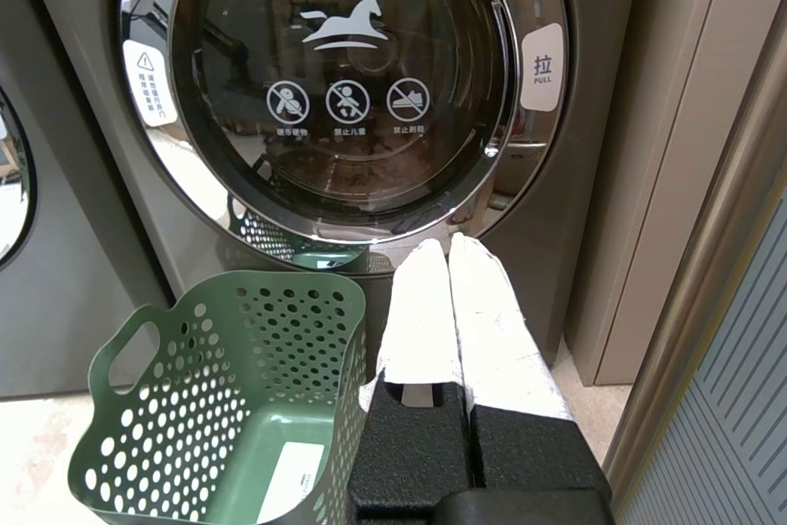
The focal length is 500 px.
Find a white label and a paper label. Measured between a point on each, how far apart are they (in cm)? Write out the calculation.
White label: pixel (145, 65), depth: about 57.2 cm
Paper label: pixel (543, 42), depth: about 56.3 cm
Difference in the image plane: about 46.0 cm
Depth difference = 57.2 - 56.3 = 0.9 cm
Straight-line distance = sqrt(difference in the image plane^2 + depth difference^2) = sqrt(46.0^2 + 0.9^2) = 46.0 cm
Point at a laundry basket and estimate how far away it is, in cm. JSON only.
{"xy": [215, 451], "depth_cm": 78.3}
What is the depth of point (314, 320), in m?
0.791
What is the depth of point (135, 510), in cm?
60.5
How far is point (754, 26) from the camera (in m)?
0.538
